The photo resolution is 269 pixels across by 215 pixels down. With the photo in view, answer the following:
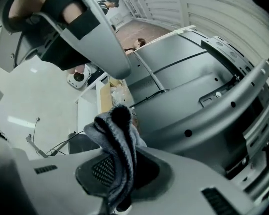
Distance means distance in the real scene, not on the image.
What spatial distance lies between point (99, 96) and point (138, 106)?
0.681 meters

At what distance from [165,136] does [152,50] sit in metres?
0.445

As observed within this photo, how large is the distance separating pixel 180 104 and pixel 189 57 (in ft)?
0.828

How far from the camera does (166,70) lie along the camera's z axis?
28.3 centimetres

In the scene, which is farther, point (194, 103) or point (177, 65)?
point (177, 65)

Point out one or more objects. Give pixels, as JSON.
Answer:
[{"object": "dark blue-grey cloth", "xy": [113, 132]}]

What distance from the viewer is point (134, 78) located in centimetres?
29.1

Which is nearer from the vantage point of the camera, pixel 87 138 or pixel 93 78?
pixel 87 138

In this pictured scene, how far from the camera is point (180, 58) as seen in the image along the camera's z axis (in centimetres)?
28.0

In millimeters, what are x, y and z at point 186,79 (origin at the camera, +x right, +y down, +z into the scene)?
(185, -97, 235)

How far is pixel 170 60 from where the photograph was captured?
0.296 meters

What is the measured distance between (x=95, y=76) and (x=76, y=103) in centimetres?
75.8

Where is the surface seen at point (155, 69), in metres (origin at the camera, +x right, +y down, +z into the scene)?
(0.093, -0.162, 0.306)

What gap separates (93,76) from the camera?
1543 mm

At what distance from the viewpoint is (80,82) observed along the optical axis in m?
1.140

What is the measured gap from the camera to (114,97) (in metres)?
0.615

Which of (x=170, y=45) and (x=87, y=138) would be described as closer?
(x=170, y=45)

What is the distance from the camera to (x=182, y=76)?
0.807ft
